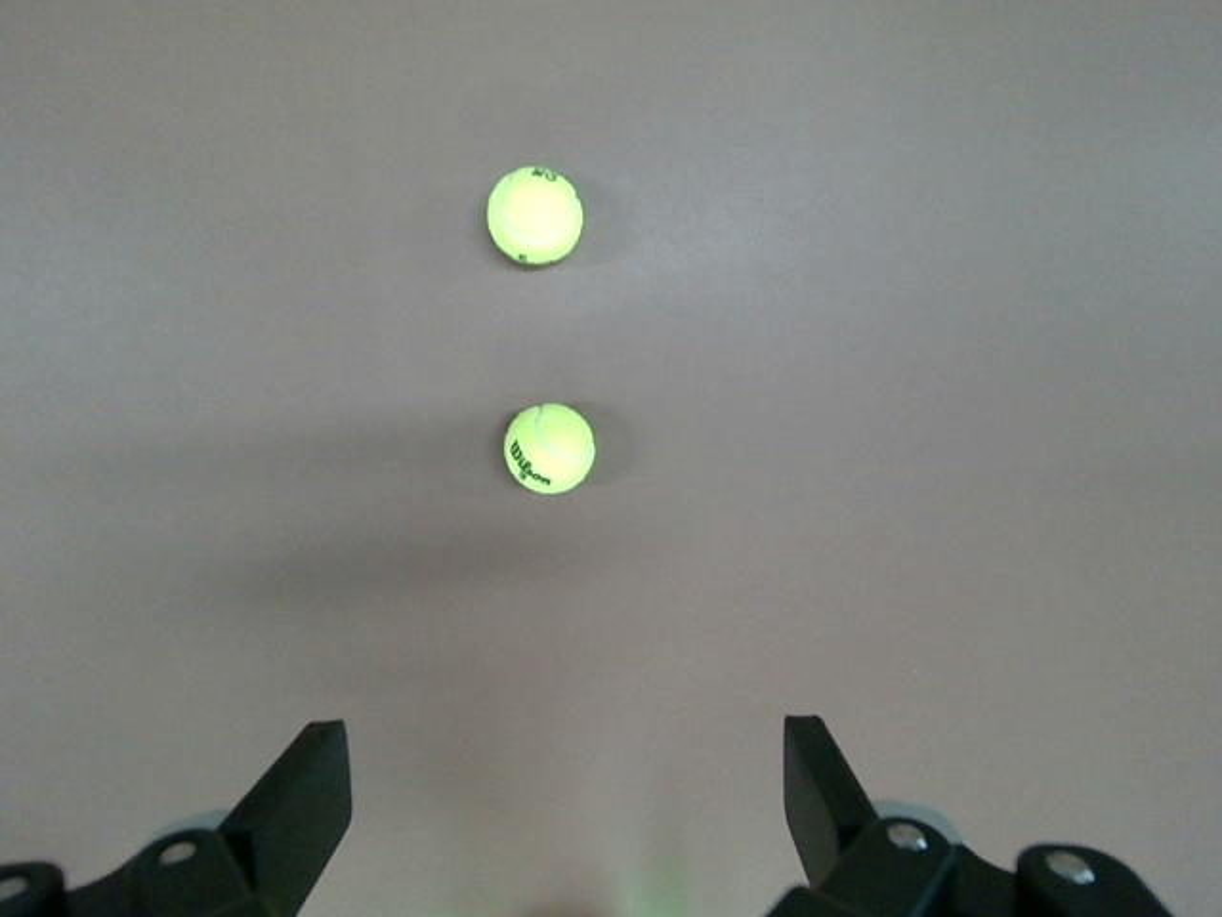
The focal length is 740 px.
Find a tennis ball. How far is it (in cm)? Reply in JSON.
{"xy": [548, 440], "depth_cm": 53.5}
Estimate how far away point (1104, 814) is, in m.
0.690
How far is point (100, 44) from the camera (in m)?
0.518
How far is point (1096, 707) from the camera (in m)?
0.668
